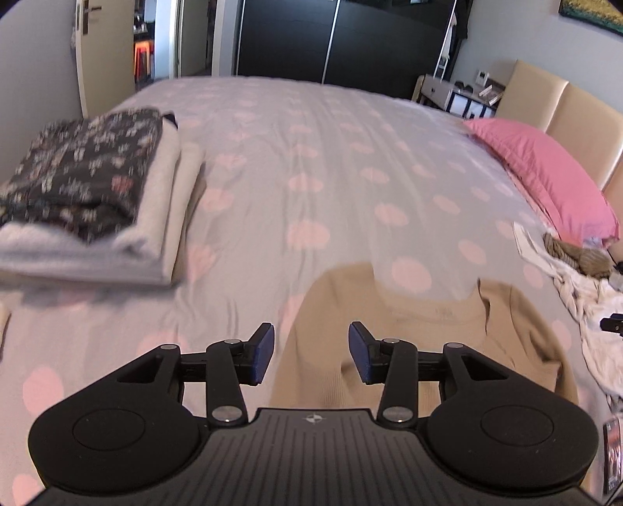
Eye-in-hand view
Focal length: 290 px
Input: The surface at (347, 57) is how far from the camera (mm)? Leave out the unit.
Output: 1869
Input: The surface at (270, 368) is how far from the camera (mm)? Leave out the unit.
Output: 297
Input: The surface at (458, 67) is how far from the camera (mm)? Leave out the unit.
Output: 1829
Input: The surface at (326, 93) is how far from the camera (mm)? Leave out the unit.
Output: 1117
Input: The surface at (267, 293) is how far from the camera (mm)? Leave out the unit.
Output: 365
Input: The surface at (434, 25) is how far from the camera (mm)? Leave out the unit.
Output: 1609
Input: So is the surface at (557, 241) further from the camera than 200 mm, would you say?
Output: Yes
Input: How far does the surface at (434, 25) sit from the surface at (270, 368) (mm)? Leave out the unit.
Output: 2601
